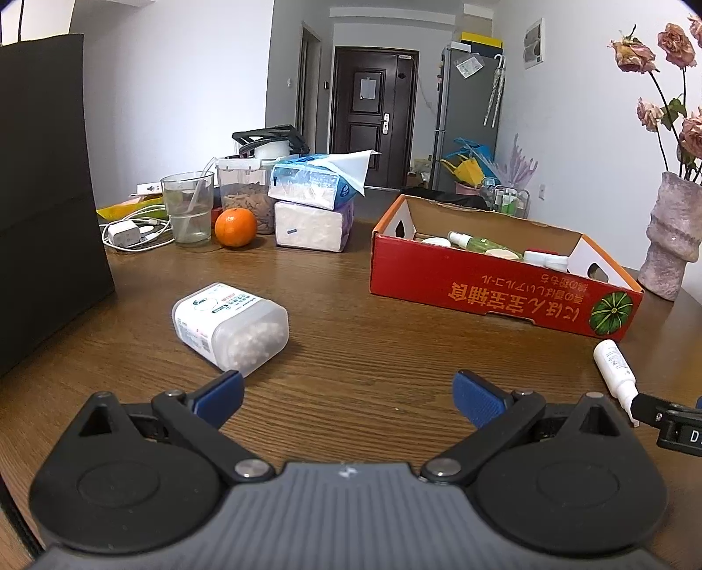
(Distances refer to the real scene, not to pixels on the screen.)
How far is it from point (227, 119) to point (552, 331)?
2.860m

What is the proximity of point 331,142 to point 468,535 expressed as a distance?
4910 millimetres

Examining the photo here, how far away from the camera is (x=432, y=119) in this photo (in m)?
4.052

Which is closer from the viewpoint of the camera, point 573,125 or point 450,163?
point 573,125

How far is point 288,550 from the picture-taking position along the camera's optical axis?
38mm

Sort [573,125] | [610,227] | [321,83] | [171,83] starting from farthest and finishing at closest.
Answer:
[321,83], [171,83], [573,125], [610,227]

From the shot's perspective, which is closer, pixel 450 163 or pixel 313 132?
pixel 450 163

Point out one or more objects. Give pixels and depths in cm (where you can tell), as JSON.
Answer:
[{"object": "black panel", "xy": [44, 188]}, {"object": "red cardboard box", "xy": [496, 291], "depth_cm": 31.9}, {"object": "glass", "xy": [189, 205]}]

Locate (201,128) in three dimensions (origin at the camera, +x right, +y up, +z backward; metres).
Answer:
(-1.315, 1.452, -2.439)

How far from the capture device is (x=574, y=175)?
1.249 metres

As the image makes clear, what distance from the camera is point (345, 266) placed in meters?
0.428

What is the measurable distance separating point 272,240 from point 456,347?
328 millimetres

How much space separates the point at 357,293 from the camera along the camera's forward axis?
36.8cm

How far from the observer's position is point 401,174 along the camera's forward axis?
14.752 ft

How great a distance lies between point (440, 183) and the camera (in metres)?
2.875

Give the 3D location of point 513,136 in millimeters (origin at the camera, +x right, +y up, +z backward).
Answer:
(1281, 1218, -2128)

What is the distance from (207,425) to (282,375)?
17.5 cm

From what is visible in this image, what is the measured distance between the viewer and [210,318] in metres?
0.229
